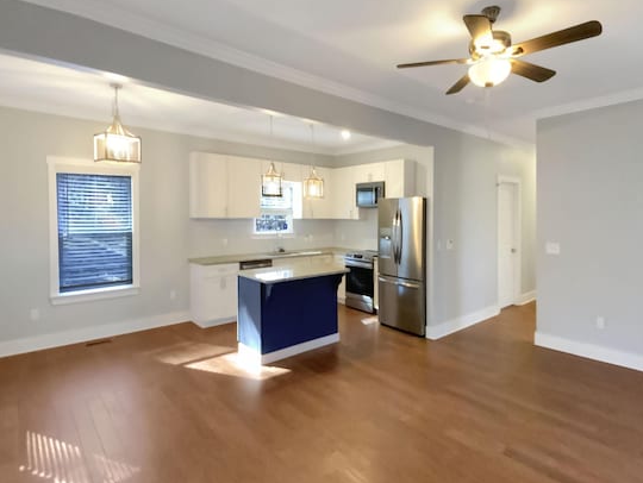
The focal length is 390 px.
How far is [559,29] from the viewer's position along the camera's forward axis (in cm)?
263

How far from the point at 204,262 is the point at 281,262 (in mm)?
1221

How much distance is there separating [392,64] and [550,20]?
1.18 meters

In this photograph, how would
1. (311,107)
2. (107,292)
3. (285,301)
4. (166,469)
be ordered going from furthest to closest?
(107,292), (285,301), (311,107), (166,469)

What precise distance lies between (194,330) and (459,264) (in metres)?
3.79

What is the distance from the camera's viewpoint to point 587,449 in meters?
2.48

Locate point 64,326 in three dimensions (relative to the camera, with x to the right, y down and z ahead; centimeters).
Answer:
(-310, 104, 481)

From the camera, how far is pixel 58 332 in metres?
4.76

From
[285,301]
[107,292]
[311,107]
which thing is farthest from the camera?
[107,292]

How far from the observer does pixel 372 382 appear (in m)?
3.62

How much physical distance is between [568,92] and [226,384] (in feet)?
14.6

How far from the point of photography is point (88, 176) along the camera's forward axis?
16.5 feet

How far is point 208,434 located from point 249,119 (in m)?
3.87

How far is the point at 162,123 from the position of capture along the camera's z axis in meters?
5.43

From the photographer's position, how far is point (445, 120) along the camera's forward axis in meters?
4.93

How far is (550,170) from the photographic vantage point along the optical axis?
175 inches

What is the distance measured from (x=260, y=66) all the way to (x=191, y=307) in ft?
12.4

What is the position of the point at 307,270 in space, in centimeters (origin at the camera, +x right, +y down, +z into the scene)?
(-15, 34, 443)

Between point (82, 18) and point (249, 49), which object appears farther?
point (249, 49)

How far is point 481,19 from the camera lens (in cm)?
202

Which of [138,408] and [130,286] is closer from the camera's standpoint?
[138,408]

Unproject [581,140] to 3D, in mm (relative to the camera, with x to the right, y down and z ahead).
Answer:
(2907, -1119, 4206)

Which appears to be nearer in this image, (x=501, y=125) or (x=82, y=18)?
(x=82, y=18)
